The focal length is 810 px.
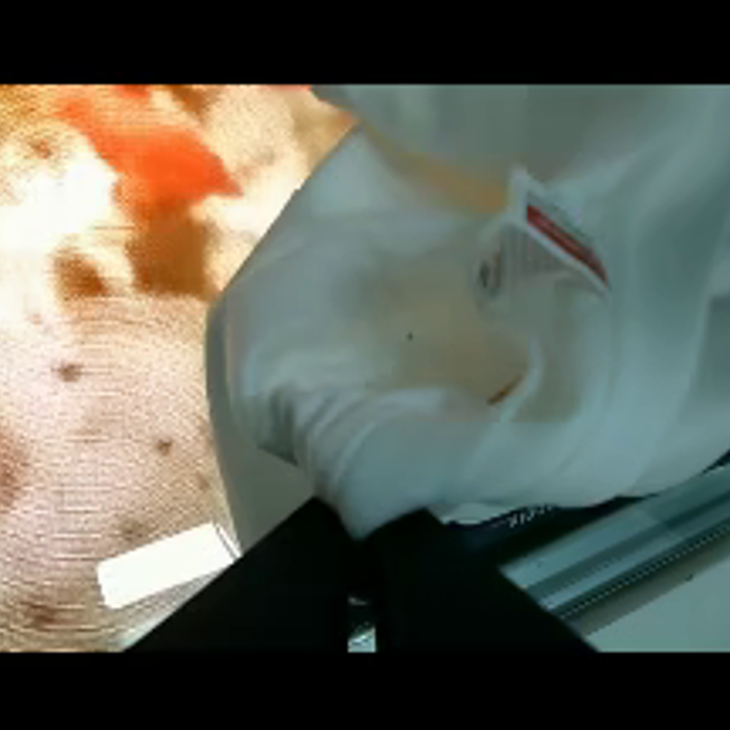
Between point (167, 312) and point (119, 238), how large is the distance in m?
0.023

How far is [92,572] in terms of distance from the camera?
0.736 ft

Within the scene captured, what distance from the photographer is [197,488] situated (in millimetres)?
233

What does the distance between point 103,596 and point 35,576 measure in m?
0.020

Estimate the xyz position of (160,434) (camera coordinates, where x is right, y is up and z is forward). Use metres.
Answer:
(-0.057, -0.019, 0.224)

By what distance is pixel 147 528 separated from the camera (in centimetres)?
22.9

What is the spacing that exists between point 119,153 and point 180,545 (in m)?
0.111

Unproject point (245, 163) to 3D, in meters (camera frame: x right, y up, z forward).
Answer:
(-0.032, 0.053, 0.215)

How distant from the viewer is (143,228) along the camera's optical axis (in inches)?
8.15

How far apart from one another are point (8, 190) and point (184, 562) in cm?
11.4

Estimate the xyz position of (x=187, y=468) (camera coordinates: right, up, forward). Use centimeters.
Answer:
(-5.1, -2.9, 23.0)

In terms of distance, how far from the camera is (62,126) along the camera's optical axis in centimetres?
19.2

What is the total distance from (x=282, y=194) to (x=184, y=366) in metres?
0.054

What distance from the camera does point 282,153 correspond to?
219mm

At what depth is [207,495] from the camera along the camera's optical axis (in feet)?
0.772

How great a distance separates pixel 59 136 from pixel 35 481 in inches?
3.48

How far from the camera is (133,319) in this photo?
21.2cm

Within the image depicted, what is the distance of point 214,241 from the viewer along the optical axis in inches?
8.53
